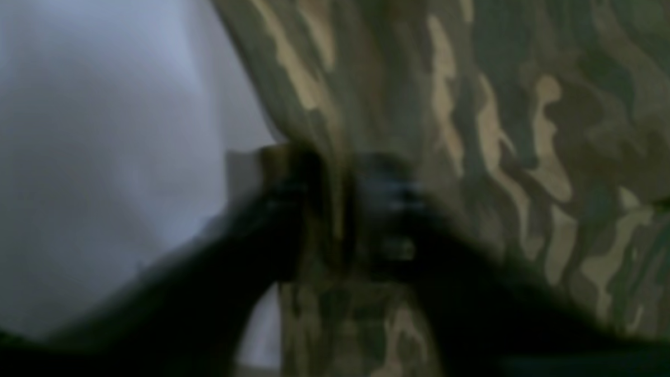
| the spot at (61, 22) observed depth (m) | 0.153 |
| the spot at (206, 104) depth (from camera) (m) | 0.148 |
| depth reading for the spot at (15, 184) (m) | 0.199 |
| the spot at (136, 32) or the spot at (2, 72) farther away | spot at (2, 72) |
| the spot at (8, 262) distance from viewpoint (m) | 0.227 |
